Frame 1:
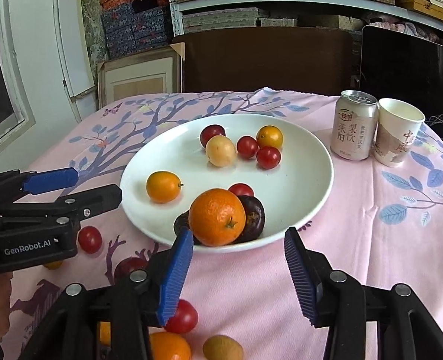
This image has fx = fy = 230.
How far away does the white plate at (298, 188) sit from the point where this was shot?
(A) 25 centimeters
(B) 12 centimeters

A

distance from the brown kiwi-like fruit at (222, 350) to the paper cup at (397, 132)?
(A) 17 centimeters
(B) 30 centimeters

B

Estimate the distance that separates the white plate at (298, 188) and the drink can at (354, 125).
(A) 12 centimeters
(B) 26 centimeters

A

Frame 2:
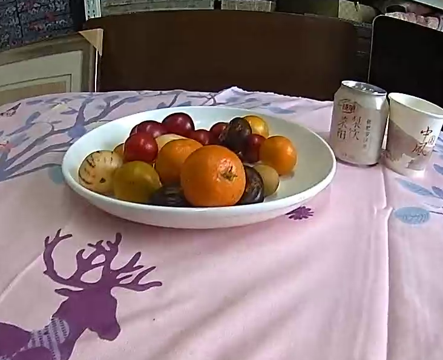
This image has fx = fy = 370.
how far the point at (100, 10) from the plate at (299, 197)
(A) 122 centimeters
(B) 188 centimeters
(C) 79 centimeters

A

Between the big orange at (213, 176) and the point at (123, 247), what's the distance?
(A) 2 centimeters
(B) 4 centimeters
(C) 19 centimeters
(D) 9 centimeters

D

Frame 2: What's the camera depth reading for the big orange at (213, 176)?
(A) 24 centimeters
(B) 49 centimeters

A

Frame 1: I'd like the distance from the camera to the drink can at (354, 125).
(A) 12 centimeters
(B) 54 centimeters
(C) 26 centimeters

C

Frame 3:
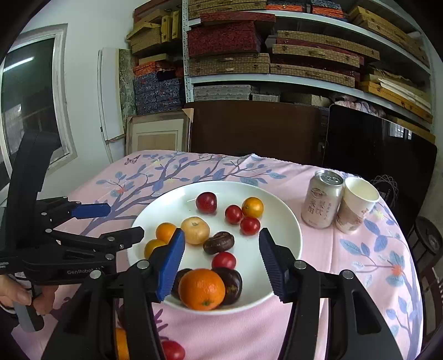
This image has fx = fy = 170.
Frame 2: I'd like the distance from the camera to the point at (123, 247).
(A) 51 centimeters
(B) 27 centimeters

B

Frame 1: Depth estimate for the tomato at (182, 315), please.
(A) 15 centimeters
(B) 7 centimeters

A

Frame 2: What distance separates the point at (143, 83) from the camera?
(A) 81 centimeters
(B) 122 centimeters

B

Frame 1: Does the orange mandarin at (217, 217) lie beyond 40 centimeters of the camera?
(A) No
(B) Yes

A

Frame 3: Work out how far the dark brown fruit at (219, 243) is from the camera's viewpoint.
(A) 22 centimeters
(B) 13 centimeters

A

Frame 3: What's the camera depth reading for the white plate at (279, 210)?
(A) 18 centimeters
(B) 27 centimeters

B

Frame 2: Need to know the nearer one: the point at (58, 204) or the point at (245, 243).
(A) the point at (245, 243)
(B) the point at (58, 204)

A

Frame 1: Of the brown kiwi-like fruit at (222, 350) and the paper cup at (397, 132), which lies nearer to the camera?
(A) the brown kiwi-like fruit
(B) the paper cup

A

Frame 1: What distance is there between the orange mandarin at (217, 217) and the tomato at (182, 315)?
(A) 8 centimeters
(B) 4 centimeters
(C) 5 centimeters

A

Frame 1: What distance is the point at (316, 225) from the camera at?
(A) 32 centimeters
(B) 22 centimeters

B

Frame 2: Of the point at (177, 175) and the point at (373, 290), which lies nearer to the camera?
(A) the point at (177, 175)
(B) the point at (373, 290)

B

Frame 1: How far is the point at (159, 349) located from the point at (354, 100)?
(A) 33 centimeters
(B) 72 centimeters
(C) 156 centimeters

A

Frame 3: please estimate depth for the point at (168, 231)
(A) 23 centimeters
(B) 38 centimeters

A

